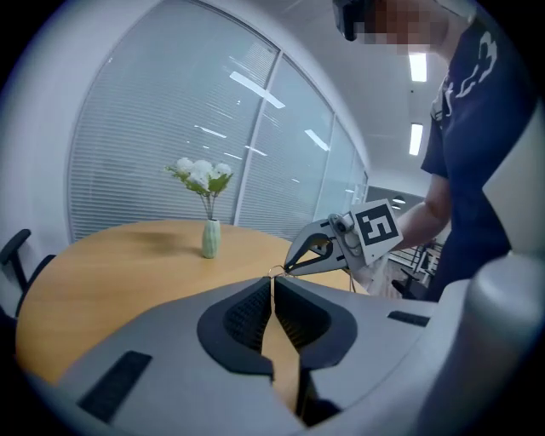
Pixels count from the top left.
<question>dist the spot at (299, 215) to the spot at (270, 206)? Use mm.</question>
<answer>457</answer>
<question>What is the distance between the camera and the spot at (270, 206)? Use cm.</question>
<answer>112.1</answer>
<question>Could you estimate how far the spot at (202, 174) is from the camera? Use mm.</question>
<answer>273</answer>
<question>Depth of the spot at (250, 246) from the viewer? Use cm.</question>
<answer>57.3</answer>
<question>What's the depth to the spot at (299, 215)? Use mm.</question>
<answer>1435</answer>
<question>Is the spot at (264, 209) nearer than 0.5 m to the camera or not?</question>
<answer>No</answer>
